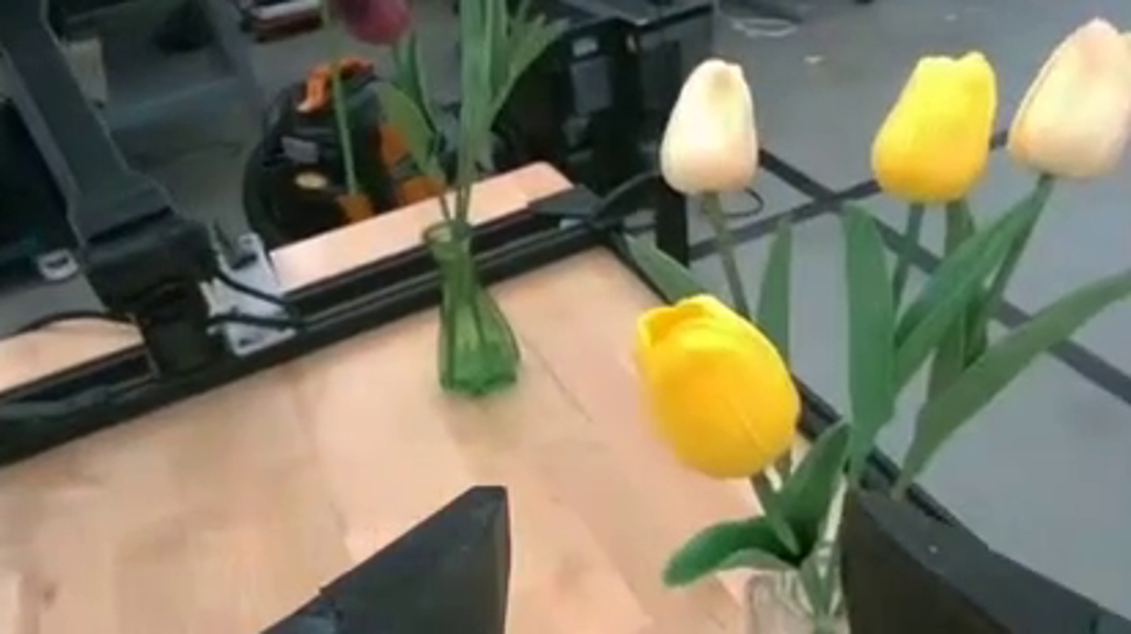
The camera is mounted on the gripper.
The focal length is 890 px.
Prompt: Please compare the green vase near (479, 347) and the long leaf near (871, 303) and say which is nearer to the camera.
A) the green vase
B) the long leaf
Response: B)

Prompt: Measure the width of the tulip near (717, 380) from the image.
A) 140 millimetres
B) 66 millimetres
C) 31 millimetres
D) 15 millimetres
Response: C)

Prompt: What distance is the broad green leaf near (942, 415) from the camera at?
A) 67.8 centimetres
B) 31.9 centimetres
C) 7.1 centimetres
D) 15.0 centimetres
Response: B)

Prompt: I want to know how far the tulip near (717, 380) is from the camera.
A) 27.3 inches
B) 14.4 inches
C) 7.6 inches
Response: C)

